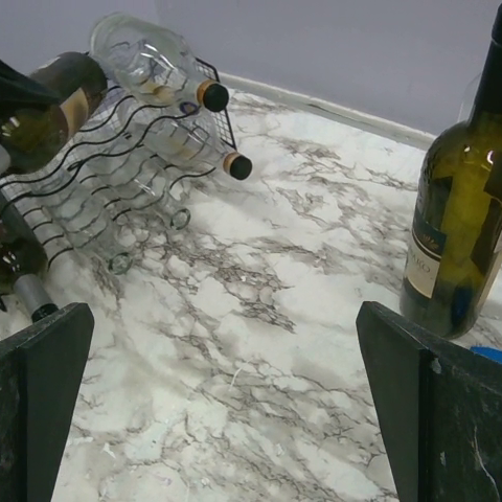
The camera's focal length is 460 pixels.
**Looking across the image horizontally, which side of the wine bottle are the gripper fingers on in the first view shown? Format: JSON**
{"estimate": "left"}

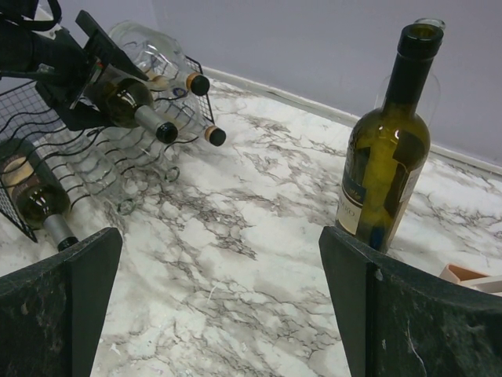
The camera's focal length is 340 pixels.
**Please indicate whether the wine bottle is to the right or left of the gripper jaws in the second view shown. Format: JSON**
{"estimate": "right"}

